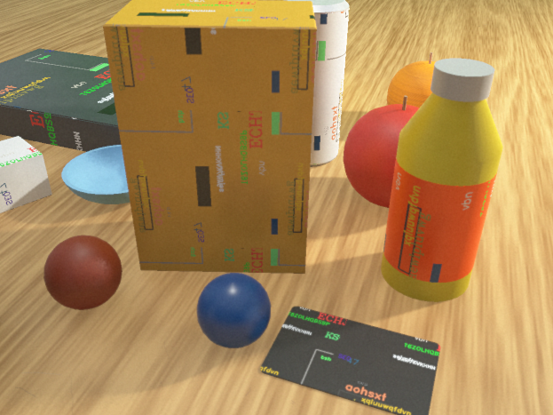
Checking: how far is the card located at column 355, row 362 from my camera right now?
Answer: About 29.1 cm.
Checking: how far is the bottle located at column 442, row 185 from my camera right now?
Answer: About 29.1 cm.
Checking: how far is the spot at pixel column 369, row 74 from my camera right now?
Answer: About 68.9 cm.
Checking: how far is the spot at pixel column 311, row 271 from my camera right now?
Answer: About 35.6 cm.
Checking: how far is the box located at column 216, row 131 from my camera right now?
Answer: About 30.2 cm.
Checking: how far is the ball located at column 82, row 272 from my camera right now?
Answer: About 29.9 cm.
